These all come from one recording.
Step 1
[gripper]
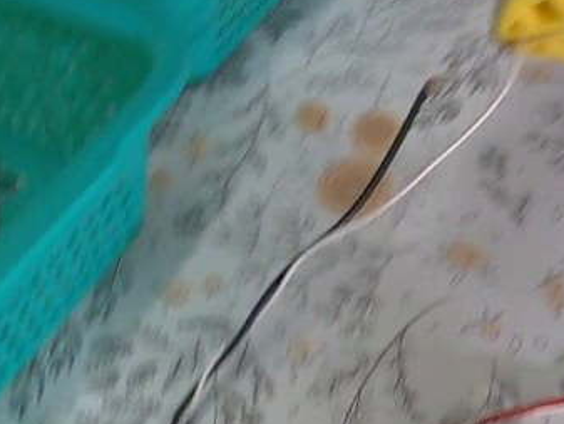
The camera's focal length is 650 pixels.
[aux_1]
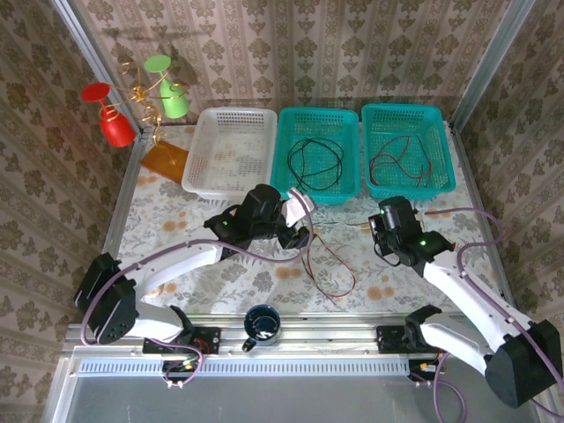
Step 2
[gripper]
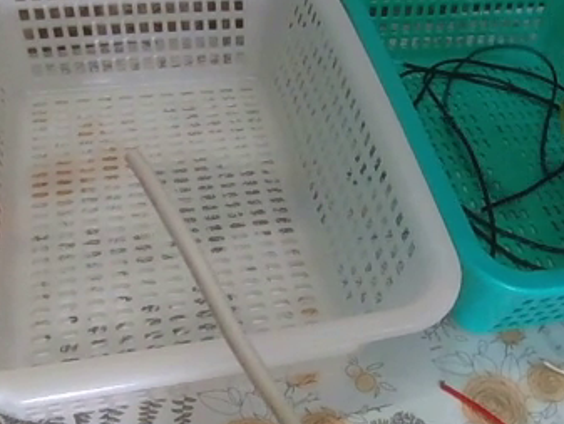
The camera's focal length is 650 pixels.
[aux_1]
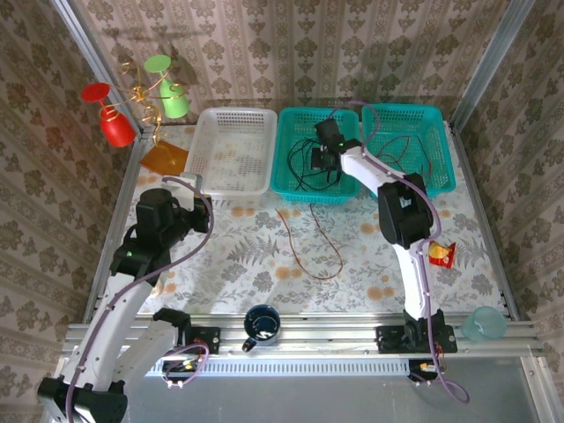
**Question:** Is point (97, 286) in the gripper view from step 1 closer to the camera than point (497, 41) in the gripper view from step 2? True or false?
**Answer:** True

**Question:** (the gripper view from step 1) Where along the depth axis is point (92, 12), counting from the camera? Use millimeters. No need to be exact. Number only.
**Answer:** 275

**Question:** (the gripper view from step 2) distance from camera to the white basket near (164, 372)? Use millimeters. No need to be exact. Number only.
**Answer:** 261

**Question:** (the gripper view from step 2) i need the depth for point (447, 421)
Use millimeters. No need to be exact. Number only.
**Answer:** 363

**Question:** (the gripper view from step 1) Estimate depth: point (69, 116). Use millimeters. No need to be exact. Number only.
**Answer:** 328

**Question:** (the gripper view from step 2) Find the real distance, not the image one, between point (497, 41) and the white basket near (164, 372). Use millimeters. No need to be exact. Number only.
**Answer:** 476

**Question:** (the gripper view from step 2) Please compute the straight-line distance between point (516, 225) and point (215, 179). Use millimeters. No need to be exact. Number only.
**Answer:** 220

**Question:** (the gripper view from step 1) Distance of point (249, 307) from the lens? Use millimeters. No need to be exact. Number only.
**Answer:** 308

